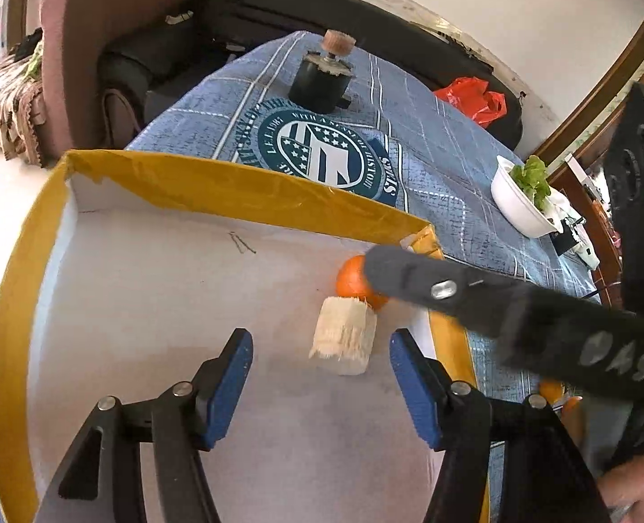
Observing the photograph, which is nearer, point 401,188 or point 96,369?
point 96,369

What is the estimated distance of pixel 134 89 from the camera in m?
0.719

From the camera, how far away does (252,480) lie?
0.097 meters

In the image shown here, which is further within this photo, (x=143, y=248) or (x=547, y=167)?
(x=547, y=167)

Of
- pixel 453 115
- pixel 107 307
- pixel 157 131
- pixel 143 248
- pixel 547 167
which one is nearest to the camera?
pixel 107 307

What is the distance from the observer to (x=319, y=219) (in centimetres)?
16.9

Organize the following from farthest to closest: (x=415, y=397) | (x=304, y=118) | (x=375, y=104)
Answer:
(x=375, y=104) > (x=304, y=118) > (x=415, y=397)

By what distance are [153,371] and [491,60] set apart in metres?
1.869

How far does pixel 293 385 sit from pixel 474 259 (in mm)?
222

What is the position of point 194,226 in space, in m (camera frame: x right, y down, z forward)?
(-0.073, -0.020, 0.145)

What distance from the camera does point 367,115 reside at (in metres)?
0.306

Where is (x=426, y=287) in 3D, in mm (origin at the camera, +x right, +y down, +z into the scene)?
(36, 9, 91)

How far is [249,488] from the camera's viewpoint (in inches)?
3.70

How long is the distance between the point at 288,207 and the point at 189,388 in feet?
0.367

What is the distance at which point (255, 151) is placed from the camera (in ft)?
0.665

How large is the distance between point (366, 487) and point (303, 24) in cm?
151.3

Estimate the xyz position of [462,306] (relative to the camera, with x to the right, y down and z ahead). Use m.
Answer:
(0.043, 0.014, 0.077)

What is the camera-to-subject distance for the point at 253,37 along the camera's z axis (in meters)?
0.951

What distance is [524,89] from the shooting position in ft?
3.633

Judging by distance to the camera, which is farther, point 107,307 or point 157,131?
point 157,131

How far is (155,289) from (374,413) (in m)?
0.137

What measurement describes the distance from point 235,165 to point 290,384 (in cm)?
11.4

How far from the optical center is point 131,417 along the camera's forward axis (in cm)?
6.1
